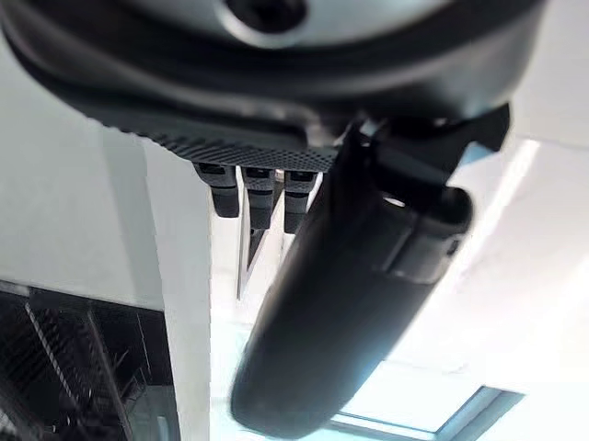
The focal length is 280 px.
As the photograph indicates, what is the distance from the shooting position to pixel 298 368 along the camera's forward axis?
0.07m

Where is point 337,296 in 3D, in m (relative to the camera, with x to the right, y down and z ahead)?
(0.007, 0.014, 0.061)

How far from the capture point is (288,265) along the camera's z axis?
72 millimetres

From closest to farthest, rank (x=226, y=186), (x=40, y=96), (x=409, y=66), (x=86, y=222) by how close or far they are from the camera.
1. (x=409, y=66)
2. (x=226, y=186)
3. (x=40, y=96)
4. (x=86, y=222)

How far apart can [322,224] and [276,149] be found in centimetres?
2.3

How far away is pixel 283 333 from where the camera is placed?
7.1 cm

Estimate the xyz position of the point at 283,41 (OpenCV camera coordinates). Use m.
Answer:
(-0.003, -0.029, 0.042)

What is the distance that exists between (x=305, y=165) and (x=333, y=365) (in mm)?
56

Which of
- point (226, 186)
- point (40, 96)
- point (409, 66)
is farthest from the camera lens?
point (40, 96)

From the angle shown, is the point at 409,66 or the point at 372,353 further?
the point at 372,353

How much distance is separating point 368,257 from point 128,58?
0.05 meters

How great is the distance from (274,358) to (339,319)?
2.6 centimetres

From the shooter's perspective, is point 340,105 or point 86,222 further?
point 86,222

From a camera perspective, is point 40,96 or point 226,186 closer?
point 226,186

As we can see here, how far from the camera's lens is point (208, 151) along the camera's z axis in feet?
0.24

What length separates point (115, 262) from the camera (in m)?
0.26

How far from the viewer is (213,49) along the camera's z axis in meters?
0.04

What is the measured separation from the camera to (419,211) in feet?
0.17

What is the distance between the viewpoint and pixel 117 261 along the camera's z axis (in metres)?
0.26

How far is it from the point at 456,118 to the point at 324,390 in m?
0.07

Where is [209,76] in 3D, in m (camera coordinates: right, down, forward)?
(-0.016, -0.026, 0.046)

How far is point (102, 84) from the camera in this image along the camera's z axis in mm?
47

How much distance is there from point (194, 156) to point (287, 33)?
0.162ft
